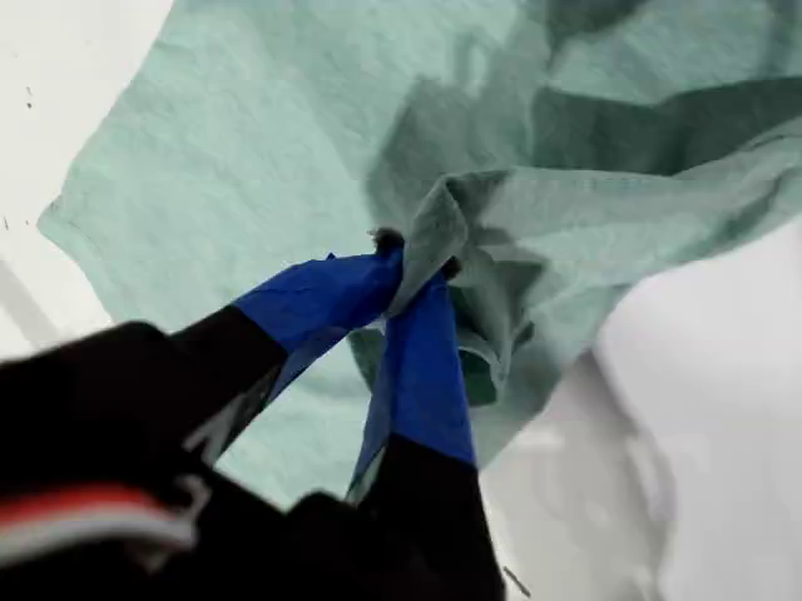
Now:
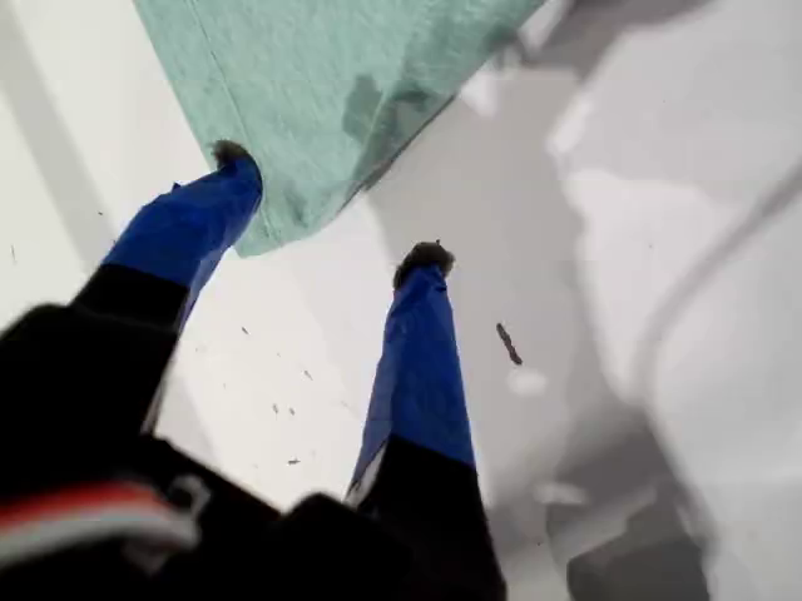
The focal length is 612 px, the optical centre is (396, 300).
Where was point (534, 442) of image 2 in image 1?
out of view
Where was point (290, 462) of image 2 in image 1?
out of view
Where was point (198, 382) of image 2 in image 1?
out of view
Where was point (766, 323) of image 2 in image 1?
[652, 502]
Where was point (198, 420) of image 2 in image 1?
out of view
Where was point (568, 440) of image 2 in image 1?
out of view
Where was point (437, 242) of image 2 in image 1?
hidden
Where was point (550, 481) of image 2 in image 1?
out of view
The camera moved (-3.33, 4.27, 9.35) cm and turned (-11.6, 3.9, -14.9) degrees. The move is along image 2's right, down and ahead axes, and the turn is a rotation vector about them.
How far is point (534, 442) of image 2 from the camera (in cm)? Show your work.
In image 1: out of view, so can't triangulate
Depth by eye ≈ 21.2 cm
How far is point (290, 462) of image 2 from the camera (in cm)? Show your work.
In image 1: out of view, so can't triangulate
Depth by eye ≈ 27.6 cm
